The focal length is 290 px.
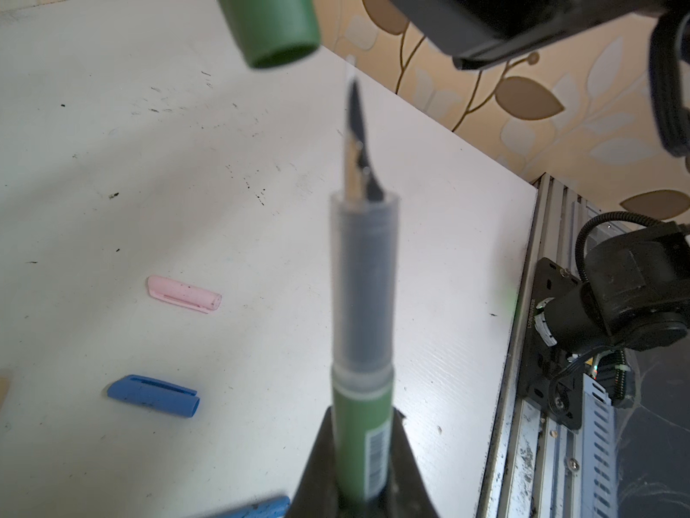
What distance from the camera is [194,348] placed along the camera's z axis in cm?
24.5

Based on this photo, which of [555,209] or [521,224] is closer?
[521,224]

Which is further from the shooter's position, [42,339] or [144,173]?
[144,173]

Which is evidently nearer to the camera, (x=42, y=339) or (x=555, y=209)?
(x=42, y=339)

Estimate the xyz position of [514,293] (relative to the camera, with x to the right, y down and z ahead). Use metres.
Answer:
(0.218, 0.041, 0.358)

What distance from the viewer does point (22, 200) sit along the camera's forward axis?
0.885ft

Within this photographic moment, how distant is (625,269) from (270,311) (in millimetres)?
325

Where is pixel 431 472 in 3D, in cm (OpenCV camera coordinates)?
(7.4, 16.9, 24.0)

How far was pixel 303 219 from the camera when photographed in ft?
1.089

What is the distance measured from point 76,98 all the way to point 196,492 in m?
0.392

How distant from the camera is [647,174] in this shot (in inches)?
17.50

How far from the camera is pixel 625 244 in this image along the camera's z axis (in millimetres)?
250

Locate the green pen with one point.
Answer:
(363, 314)

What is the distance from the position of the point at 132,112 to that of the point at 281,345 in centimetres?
30.6

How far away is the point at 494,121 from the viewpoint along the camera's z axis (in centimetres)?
51.6

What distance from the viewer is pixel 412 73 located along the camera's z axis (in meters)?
0.540

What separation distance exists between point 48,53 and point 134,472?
1.444 feet

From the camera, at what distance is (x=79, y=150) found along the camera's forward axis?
307 mm
